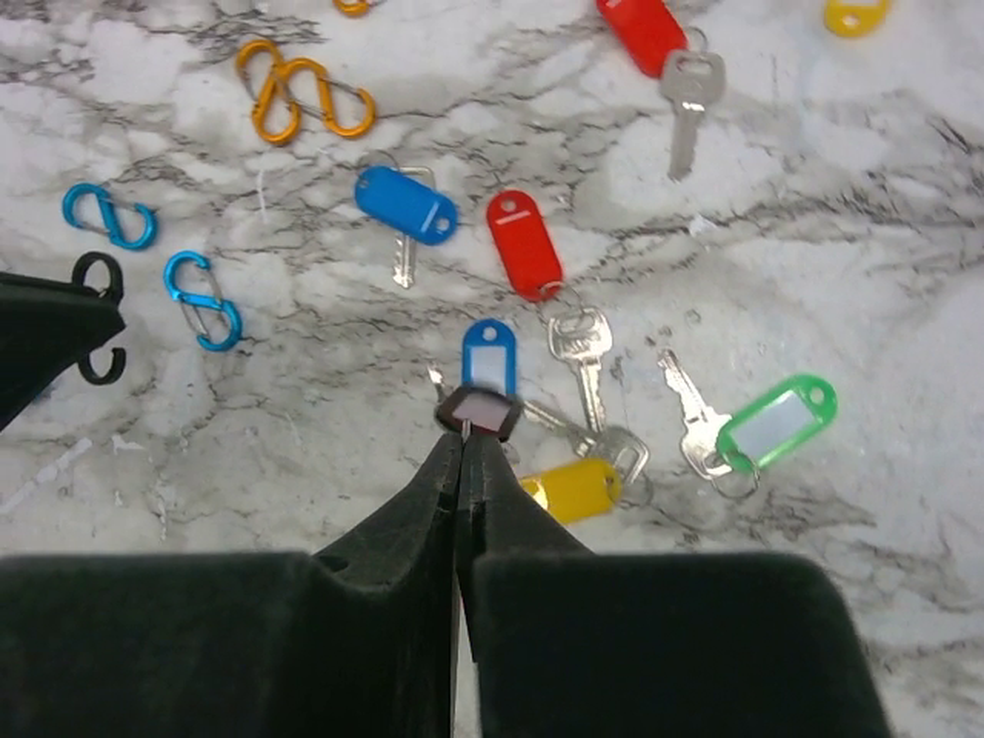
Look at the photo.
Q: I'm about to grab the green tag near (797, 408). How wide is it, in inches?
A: 0.9 in
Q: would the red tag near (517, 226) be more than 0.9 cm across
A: yes
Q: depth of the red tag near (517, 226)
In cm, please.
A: 24.9 cm
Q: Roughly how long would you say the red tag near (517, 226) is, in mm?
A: 49 mm
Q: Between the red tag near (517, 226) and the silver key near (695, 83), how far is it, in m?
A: 0.092 m
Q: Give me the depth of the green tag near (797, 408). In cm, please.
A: 23.0 cm
